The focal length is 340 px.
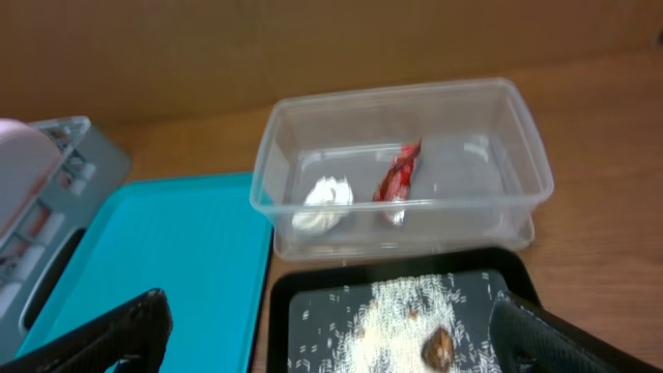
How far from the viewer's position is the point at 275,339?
1.193 feet

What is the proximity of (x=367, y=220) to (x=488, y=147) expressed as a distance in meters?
0.212

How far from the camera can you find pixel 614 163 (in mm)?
440

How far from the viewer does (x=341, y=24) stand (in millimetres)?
537

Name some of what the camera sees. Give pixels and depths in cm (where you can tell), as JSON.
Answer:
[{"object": "black tray", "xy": [300, 300], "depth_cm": 40.1}, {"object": "red wrapper", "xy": [395, 178], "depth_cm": 46.0}, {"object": "white tissue", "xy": [323, 199]}, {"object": "clear tub", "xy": [394, 93]}]

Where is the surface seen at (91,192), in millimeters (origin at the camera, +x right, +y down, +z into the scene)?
(-383, 11, 538)

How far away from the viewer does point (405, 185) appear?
45.8 cm

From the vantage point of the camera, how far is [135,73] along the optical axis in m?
0.608

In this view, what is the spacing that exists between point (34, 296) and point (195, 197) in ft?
0.781

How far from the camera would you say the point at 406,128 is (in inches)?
19.45

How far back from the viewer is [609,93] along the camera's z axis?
20.33 inches

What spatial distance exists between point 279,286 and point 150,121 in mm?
511

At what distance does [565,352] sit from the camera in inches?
2.61

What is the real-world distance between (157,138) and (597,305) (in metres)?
0.729

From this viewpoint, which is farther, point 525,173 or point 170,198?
point 170,198

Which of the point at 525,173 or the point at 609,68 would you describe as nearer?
the point at 525,173

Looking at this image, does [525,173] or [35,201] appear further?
[35,201]

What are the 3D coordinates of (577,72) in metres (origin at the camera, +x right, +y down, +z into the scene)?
(0.419, -0.190, 0.560)
